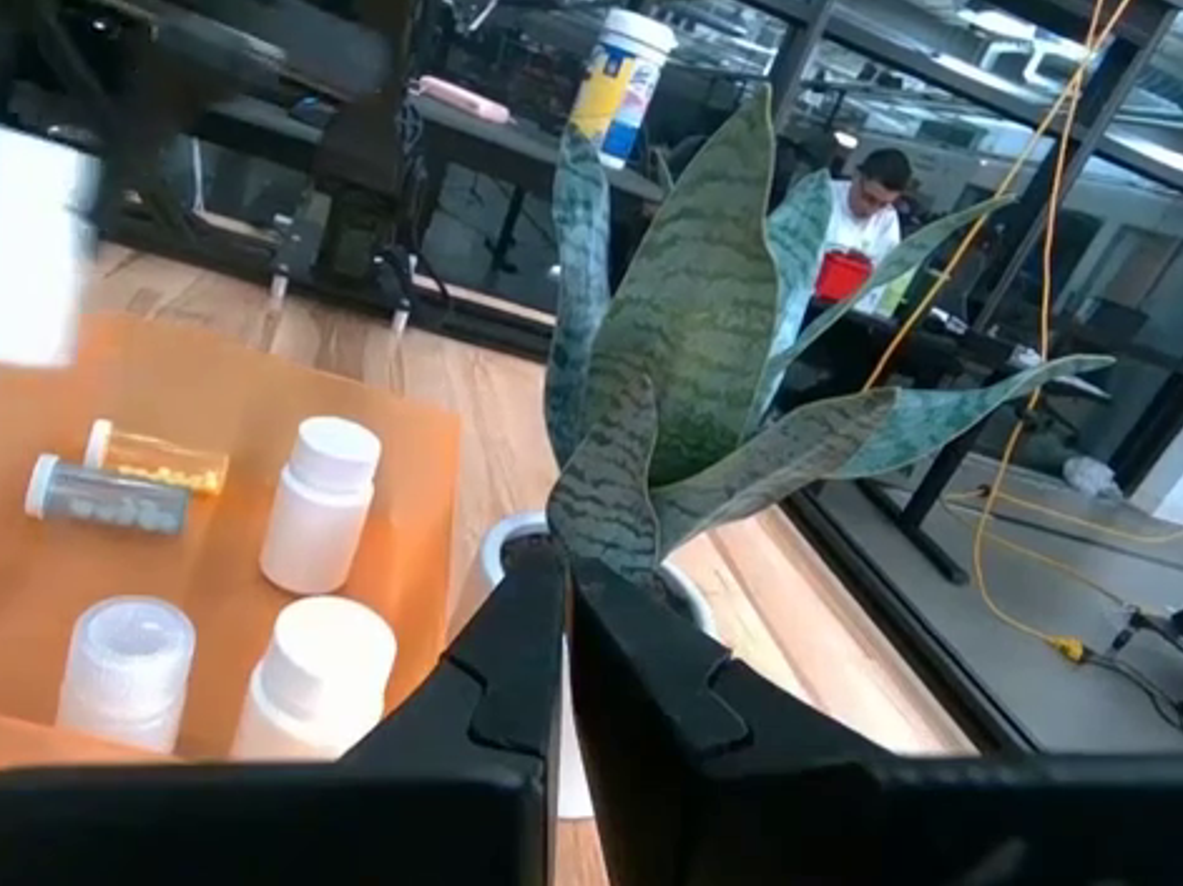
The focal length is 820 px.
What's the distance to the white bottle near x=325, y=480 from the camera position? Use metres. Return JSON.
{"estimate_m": 0.339}

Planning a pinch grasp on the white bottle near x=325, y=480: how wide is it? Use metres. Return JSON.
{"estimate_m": 0.039}

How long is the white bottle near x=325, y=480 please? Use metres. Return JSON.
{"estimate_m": 0.078}

